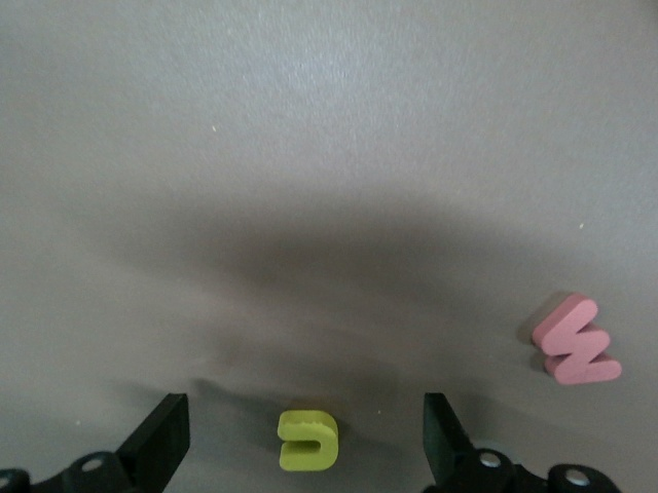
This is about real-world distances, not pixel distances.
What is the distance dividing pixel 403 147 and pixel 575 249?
0.075 m

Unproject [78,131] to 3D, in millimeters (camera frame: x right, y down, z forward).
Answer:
(-87, -41, 135)

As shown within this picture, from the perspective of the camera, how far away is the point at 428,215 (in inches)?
5.63

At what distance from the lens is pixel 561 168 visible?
13.9cm

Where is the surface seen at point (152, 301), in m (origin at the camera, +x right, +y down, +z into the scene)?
(-0.068, 0.019, 0.151)

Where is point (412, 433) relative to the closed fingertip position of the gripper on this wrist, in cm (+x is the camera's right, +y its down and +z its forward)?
(4.4, 1.4, 0.1)

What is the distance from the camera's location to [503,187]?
141mm

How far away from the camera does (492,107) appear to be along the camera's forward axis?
0.134 meters

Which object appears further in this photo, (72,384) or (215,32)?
(72,384)

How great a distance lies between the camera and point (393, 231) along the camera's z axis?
0.144 metres

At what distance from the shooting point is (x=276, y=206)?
0.466 feet

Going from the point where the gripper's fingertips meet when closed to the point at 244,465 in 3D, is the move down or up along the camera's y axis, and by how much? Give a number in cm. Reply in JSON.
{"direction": "down", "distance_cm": 2.9}

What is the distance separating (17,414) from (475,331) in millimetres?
188

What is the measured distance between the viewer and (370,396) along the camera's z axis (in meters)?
0.161

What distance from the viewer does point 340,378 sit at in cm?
15.9

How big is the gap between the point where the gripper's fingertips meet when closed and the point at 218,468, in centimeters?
4.9

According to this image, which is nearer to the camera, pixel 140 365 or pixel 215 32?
pixel 215 32

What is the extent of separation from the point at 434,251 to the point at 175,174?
0.097 meters

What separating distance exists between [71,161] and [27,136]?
0.016 meters

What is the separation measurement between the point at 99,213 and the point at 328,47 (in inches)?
3.89

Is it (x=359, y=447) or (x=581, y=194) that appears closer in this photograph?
(x=581, y=194)

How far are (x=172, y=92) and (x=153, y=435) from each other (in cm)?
11.0

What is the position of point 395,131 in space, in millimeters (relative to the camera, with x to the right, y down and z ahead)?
(22, -41, 136)

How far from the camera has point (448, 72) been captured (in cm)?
13.1

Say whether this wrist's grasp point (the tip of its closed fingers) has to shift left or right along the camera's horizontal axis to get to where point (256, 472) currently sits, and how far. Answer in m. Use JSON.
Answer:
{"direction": "left", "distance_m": 0.022}
